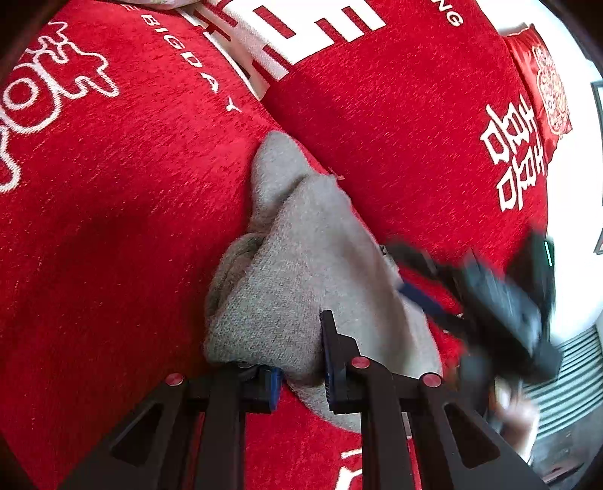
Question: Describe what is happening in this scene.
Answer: Black gripper jaws are holding or touching a piece of grey fabric that is bunched up on red cloth with white lettering and drawings. Another dark gripper-like device is on the right, with part of a hand near it. A red cushion and a pale wall are in the background.

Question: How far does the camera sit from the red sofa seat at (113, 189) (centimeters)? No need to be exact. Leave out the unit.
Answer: 9

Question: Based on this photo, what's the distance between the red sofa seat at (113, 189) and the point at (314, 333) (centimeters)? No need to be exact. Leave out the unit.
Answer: 13

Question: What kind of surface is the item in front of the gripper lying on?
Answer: Red fabric with white designs

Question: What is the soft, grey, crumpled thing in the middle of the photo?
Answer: A piece of grey cloth, possibly a garment

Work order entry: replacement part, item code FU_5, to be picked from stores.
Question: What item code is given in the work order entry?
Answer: The item code given is FU_5.

